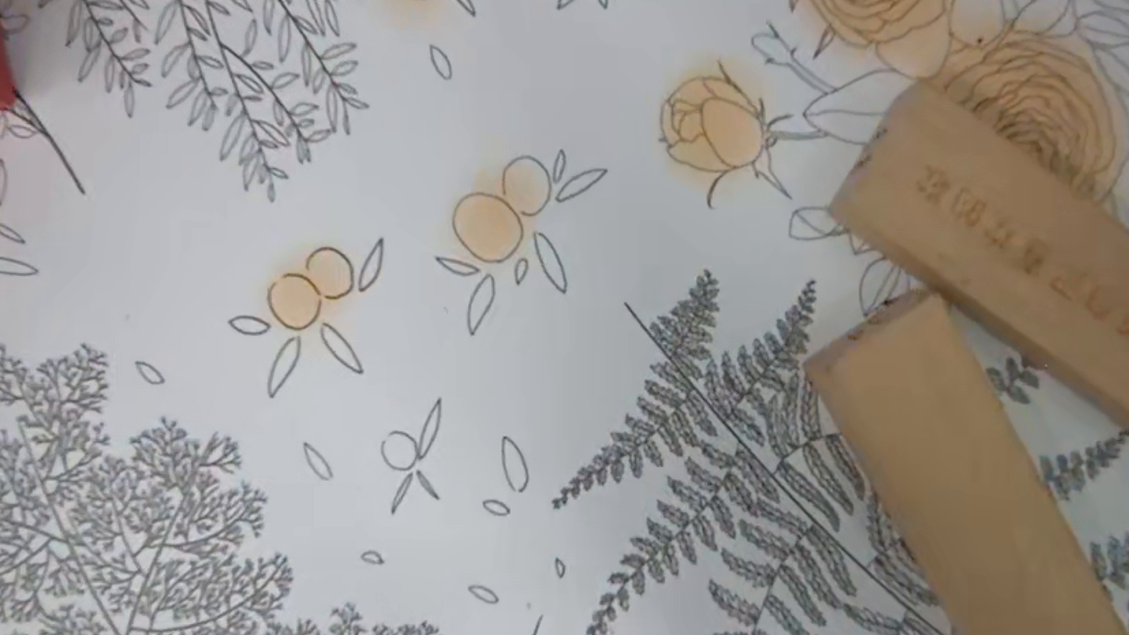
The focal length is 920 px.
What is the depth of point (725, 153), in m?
0.172
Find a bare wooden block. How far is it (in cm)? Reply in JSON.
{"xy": [905, 389], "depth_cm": 16.2}
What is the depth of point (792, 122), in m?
0.172
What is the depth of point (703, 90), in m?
0.171
